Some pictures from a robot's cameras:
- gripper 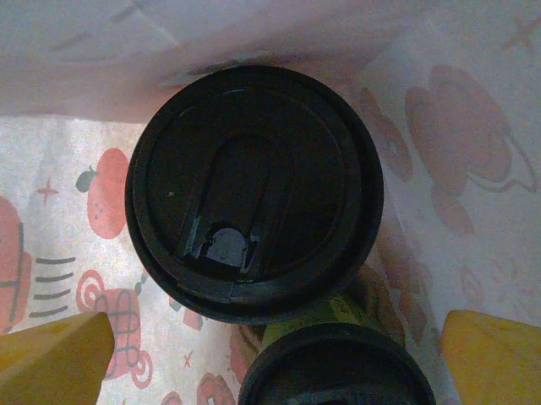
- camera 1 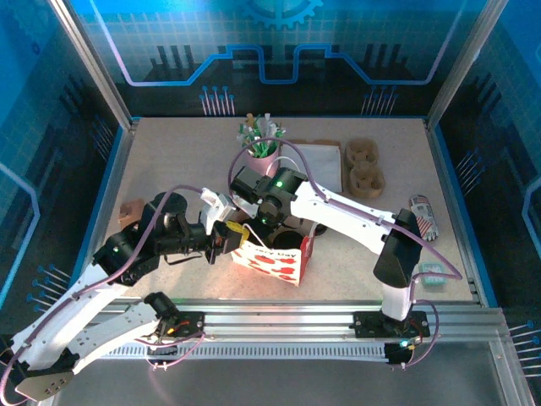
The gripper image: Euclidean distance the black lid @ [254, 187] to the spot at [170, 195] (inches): 1
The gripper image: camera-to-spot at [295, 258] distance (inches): 4
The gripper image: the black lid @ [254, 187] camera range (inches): 4
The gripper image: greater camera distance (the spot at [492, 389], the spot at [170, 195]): spot at [170, 195]
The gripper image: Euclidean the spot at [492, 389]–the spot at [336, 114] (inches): 3
